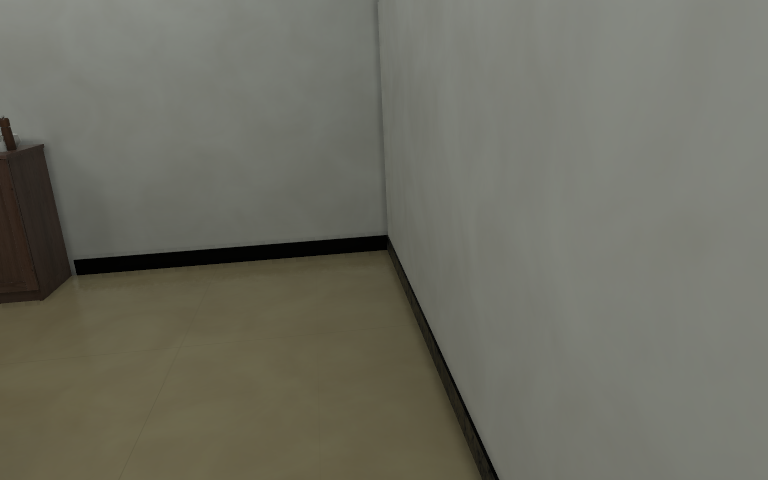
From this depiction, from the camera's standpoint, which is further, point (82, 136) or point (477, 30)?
point (82, 136)

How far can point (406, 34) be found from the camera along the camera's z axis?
91.42 inches

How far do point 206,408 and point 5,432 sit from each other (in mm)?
671

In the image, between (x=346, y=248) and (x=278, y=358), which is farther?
(x=346, y=248)

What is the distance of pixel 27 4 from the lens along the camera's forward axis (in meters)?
2.971

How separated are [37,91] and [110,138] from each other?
436 mm

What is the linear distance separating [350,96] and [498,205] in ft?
7.265

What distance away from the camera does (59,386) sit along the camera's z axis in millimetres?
2196

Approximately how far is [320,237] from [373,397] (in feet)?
5.473

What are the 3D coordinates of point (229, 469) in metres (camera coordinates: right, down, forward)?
(-0.467, 0.694, 1.695)

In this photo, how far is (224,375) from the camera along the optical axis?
7.280ft

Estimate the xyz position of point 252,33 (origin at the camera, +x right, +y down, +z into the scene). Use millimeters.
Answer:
(-738, -1159, 3148)

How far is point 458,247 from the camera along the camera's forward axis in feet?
5.614

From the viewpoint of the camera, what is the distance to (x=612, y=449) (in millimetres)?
839

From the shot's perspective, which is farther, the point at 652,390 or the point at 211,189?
the point at 211,189

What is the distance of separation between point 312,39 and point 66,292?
199.3 centimetres

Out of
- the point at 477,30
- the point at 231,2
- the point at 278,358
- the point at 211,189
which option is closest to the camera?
the point at 477,30

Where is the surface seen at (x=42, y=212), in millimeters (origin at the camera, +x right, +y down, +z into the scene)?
(-1901, -153, 3122)

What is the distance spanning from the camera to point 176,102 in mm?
3205

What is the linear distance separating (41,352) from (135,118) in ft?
4.588

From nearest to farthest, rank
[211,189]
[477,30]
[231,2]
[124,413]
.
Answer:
[477,30]
[124,413]
[231,2]
[211,189]

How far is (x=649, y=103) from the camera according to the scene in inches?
26.64

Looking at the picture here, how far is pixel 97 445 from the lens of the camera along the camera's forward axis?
1.834 metres
